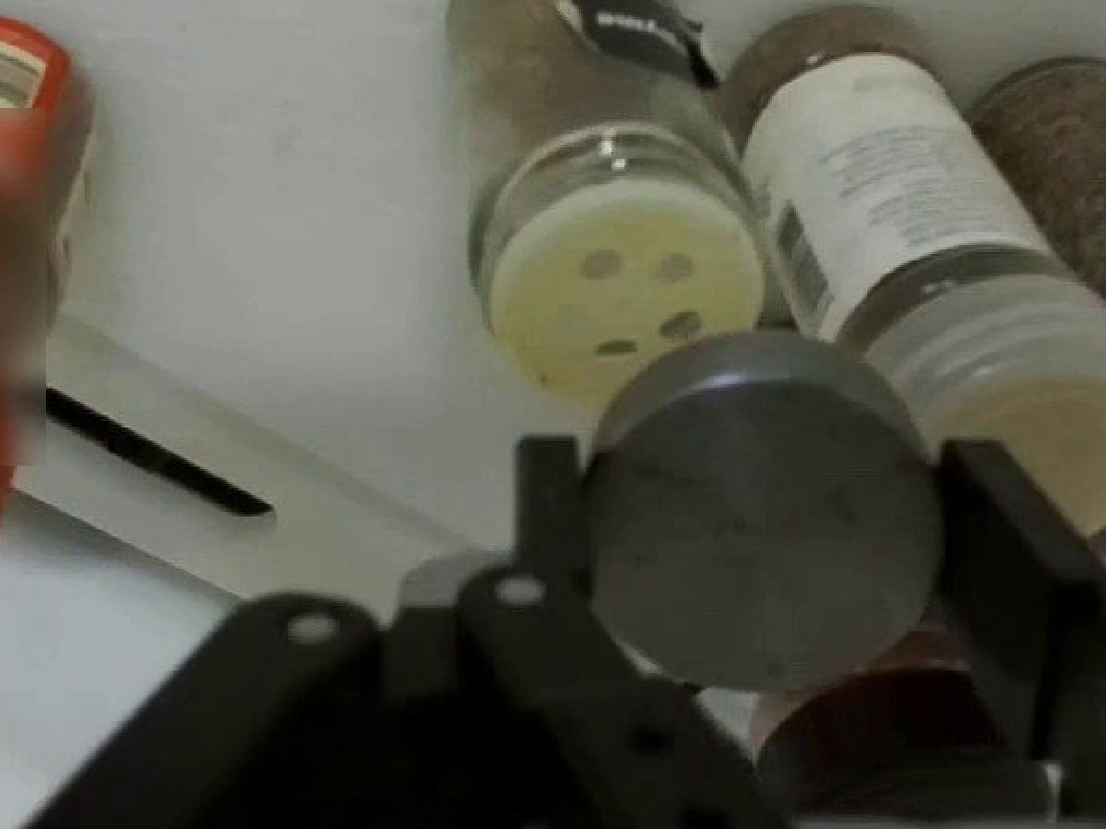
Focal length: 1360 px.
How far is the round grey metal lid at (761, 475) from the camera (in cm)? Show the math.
Physical size ≈ 4.4 cm
Opposite edges: (752, 332), (776, 689)
Size in pixels = √((776 - 752)² + (689 - 332)²) = 358 px
Distance from the camera = focal length · physical size / size in pixels = 1360 · 4.4 / 358 = 16.7 cm
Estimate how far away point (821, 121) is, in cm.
23.2
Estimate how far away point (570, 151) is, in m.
0.175
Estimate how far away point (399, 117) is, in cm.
26.7
